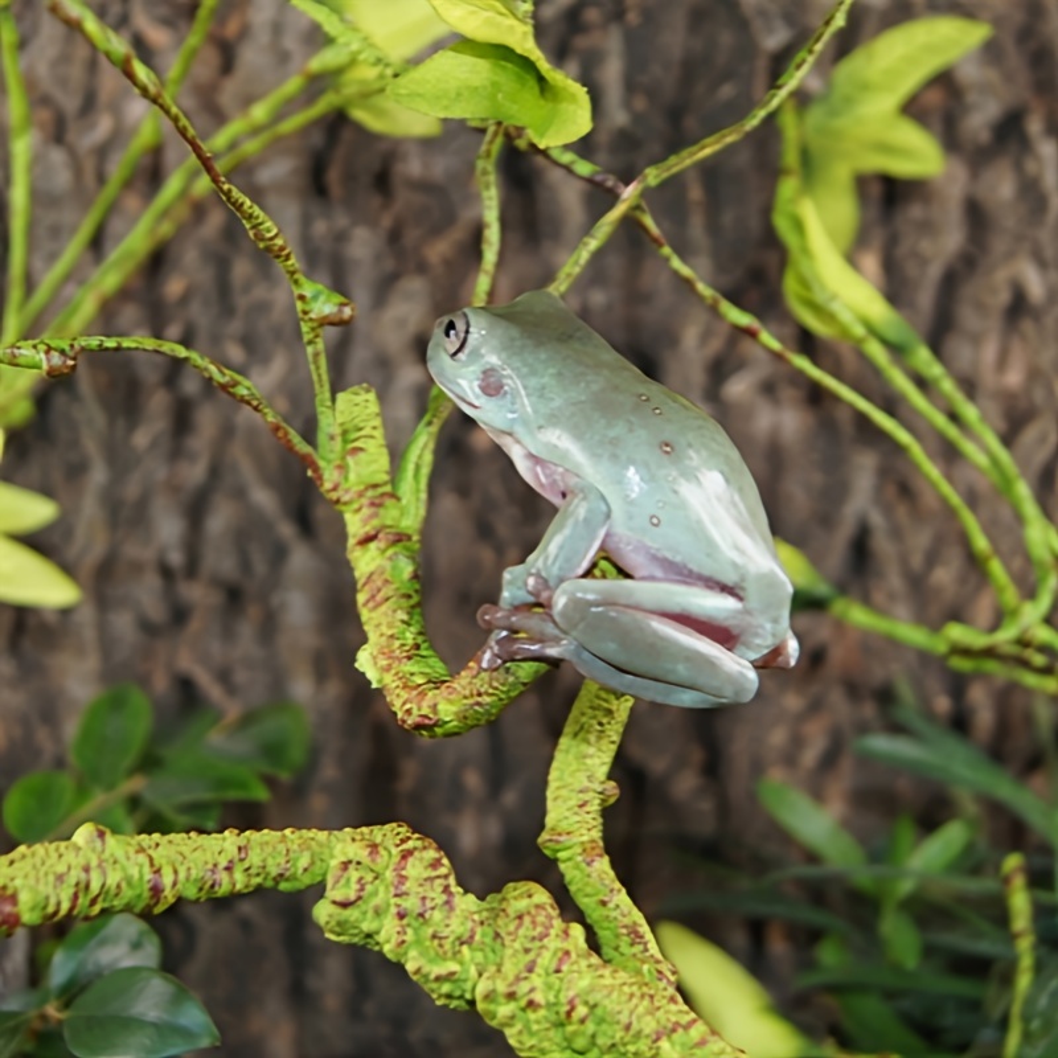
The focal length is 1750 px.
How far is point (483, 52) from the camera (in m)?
0.280
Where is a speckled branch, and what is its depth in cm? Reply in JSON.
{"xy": [401, 590], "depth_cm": 28.6}
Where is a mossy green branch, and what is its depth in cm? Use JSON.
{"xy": [586, 832], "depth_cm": 28.2}
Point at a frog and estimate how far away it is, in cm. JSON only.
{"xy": [616, 512], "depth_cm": 26.5}
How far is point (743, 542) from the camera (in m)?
0.265
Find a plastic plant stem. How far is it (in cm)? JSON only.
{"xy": [482, 294], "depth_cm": 31.1}
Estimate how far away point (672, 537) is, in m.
0.263
